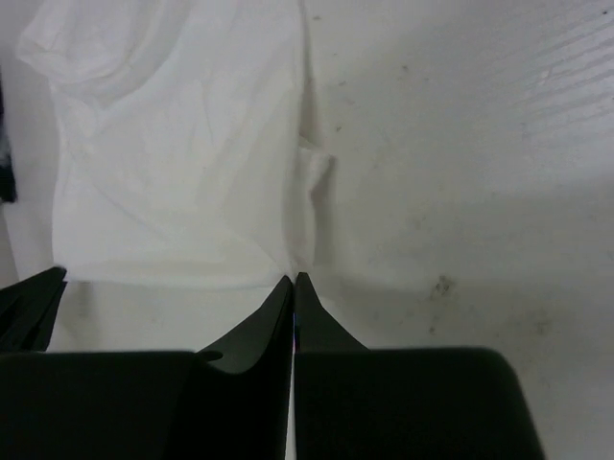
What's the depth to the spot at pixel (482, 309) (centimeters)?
13 centimeters

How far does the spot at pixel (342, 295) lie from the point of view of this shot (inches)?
7 inches

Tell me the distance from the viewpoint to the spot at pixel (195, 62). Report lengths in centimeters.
21 centimeters

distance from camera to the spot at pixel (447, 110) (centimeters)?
13 centimeters

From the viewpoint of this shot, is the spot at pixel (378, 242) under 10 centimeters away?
no

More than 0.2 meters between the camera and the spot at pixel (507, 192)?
no

